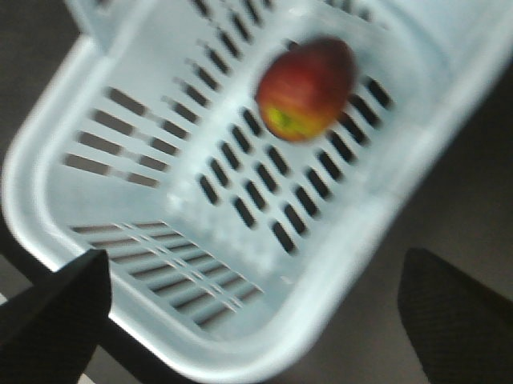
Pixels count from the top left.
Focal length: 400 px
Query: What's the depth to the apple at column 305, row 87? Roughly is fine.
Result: about 30 centimeters
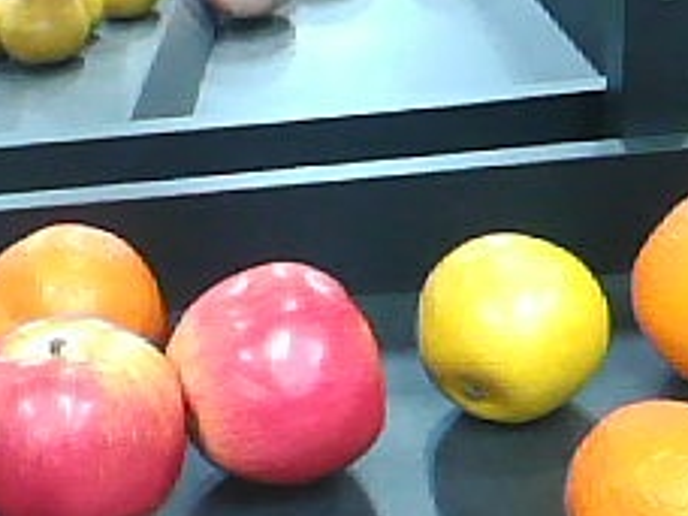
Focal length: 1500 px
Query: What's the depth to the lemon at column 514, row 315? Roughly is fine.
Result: about 63 centimeters
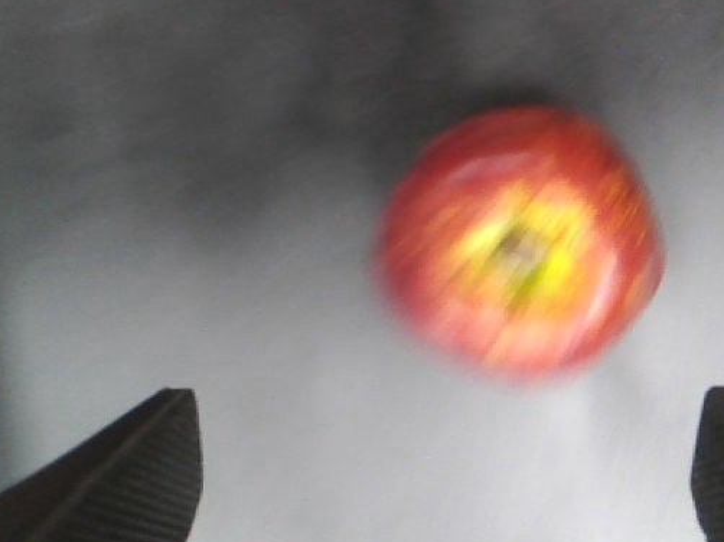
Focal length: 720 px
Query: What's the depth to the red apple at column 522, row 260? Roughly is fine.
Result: about 15 centimeters
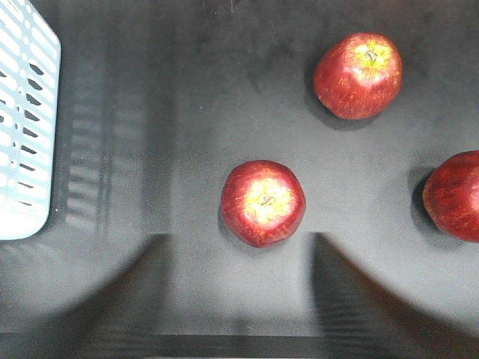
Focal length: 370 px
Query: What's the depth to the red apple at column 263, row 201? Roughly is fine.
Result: about 29 centimeters
